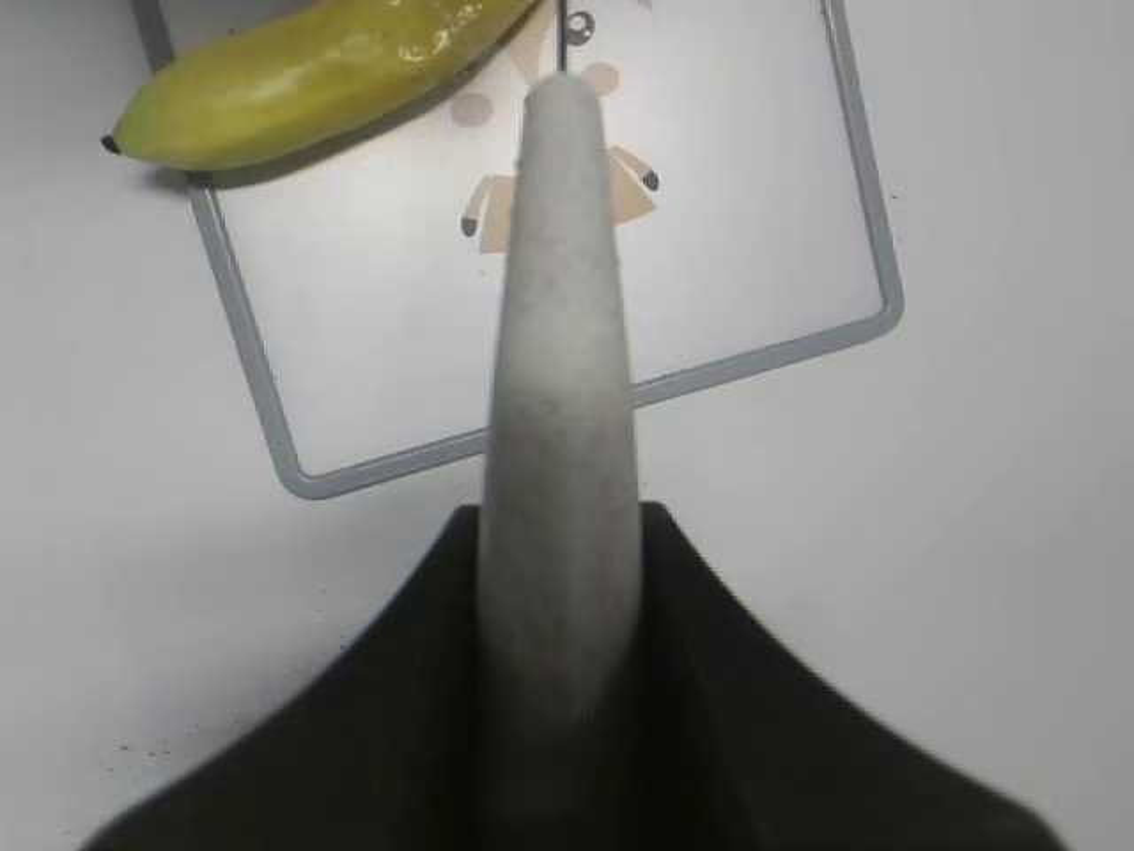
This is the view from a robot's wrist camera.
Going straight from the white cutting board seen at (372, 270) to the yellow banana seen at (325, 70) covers 6 centimeters.
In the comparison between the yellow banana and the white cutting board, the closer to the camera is the yellow banana.
